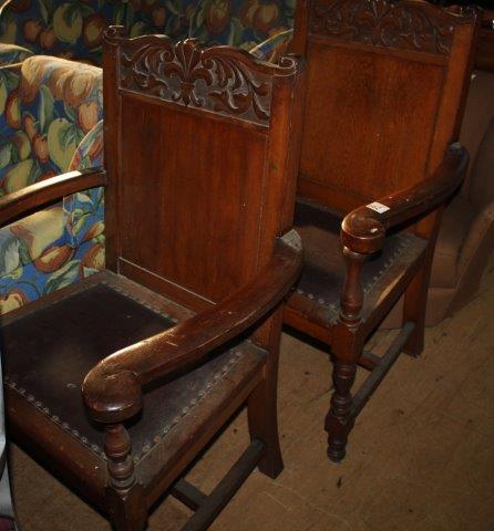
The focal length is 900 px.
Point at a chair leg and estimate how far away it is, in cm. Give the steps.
Location: (267, 403)
Edges: (265, 474), (278, 310)
Span in pixels = √((278 - 265)² + (474 - 310)²) = 165 px
Actual span ≈ 40.9 cm
Distance = focal length × actual span / span in pixels = 900 × 40.9 / 165 = 223.1 cm
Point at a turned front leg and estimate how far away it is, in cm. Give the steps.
Location: (346, 356)
Edges: (335, 460), (354, 252)
Span in pixels = √((354 - 335)² + (460 - 252)²) = 209 px
Actual span ≈ 53.8 cm
Distance = focal length × actual span / span in pixels = 900 × 53.8 / 209 = 231.7 cm
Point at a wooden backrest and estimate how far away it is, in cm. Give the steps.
Location: (196, 163)
Edges: (194, 41), (198, 309)
Span in pixels = √((198 - 194)² + (309 - 41)²) = 268 px
Actual span ≈ 61.6 cm
Distance = focal length × actual span / span in pixels = 900 × 61.6 / 268 = 206.9 cm
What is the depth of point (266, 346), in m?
2.09
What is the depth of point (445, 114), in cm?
234.6
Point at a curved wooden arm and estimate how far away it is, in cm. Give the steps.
Location: (188, 337)
Edges: (89, 406), (301, 260)
Span in pixels = √((301 - 89)² + (406 - 260)²) = 257 px
Actual span ≈ 49.9 cm
Distance = focal length × actual span / span in pixels = 900 × 49.9 / 257 = 174.7 cm
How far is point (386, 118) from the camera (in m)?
2.46
